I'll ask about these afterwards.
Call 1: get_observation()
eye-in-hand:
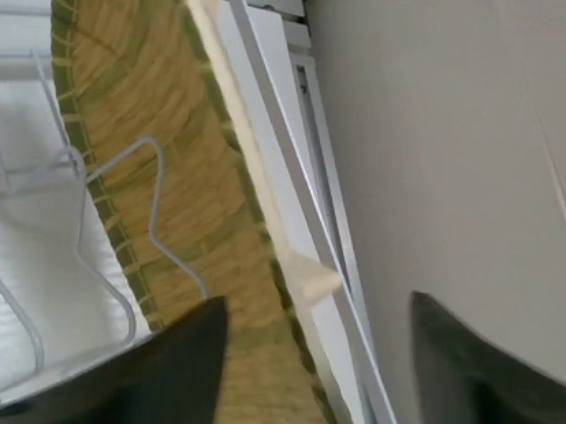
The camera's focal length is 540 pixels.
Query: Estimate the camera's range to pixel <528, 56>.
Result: 312 mm
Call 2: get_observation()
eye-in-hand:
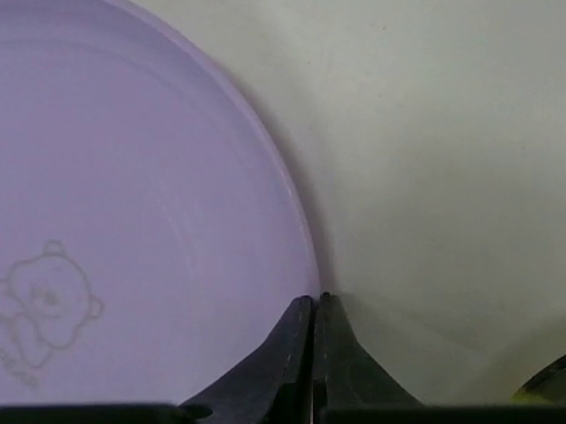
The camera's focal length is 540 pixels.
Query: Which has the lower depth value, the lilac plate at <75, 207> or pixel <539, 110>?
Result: pixel <539, 110>
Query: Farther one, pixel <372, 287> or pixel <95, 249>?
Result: pixel <95, 249>
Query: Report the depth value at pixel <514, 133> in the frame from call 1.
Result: 321 mm
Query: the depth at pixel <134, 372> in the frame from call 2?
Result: 166 mm
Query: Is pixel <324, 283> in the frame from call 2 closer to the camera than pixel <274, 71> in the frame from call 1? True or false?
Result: true
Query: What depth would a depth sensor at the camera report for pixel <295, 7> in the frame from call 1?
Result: 456 mm
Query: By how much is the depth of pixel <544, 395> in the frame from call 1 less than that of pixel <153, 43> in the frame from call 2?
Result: 86 mm
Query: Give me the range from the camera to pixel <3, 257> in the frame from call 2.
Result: 180 mm
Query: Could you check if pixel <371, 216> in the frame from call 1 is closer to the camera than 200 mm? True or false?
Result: false
